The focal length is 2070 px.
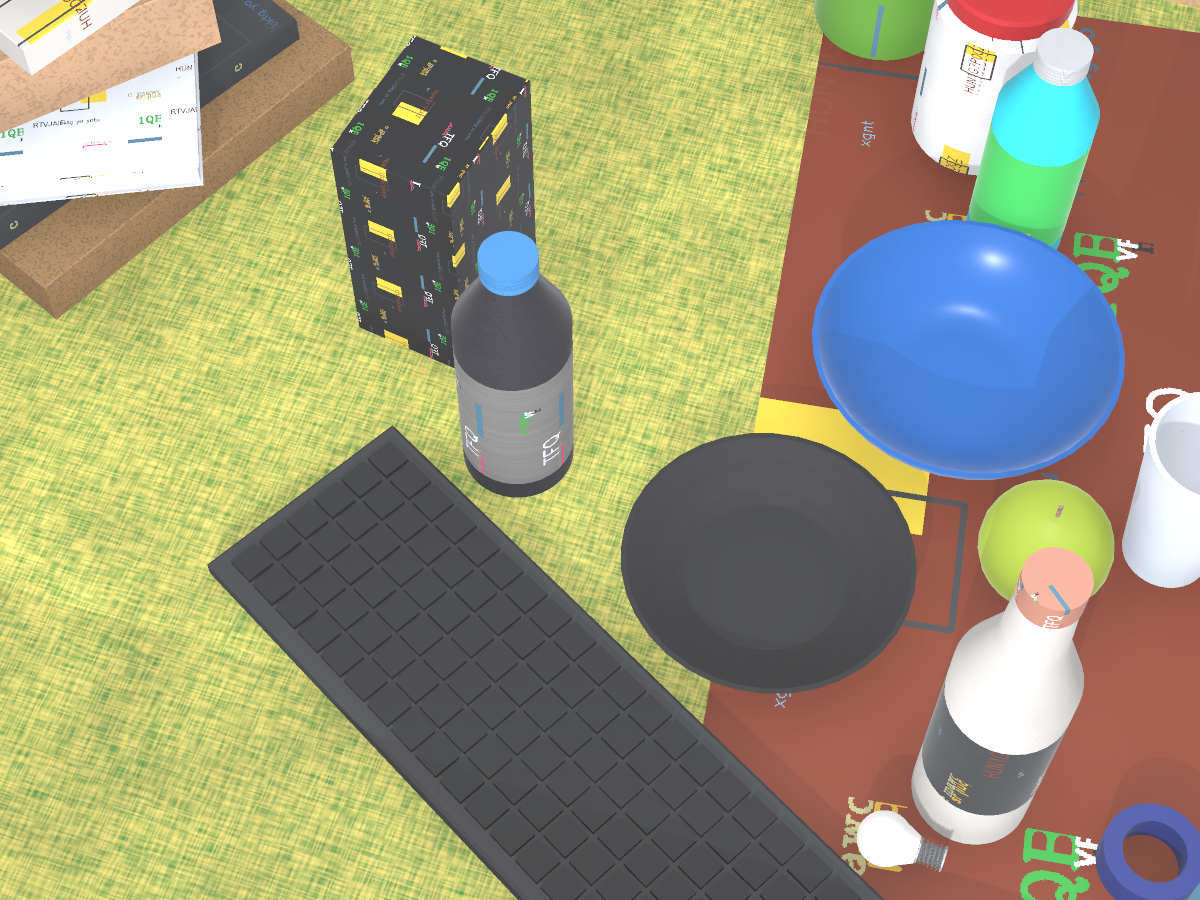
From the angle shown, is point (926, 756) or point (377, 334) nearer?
point (926, 756)

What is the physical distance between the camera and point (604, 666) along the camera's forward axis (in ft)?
3.53

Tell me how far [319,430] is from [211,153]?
7.54 inches

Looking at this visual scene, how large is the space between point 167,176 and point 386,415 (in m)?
0.19

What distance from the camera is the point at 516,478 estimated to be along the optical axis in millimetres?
1130

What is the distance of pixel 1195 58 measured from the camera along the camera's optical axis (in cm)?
131.8

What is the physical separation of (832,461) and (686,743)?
7.29 inches

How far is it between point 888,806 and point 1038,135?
0.38 metres

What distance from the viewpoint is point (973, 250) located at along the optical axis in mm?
1201

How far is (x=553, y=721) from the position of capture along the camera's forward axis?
41.69 inches

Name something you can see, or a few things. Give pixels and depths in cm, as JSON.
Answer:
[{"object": "bottle", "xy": [1005, 705], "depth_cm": 91.7}, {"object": "box", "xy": [431, 188], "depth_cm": 105.4}]

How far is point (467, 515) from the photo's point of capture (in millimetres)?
1125

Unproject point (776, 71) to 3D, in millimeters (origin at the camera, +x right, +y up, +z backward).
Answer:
(112, 240, -1311)

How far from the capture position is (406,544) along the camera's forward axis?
111.6cm

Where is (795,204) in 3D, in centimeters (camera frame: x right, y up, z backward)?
(11.9, 14.9, -125.5)

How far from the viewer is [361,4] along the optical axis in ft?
4.39
